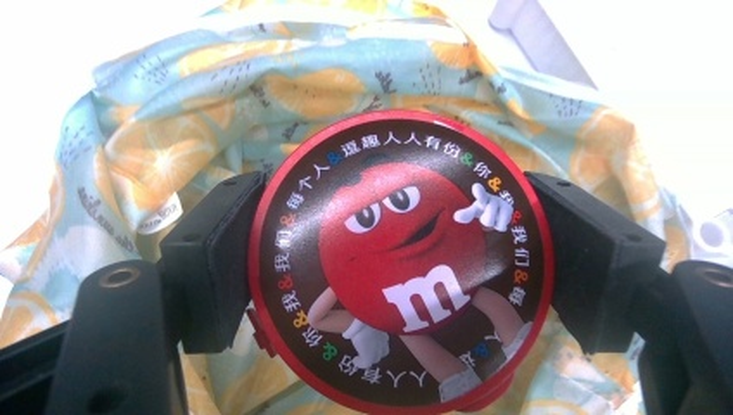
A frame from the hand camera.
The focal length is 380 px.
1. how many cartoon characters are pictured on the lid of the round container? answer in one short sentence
there's one cartoon character on the lid.
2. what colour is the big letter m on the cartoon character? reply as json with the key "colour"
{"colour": "white"}
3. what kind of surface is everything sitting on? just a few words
a plain white surface
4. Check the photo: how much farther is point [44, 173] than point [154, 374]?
14.9 cm
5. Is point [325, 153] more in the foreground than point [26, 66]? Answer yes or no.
Yes
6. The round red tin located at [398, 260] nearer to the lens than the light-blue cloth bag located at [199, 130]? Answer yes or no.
Yes
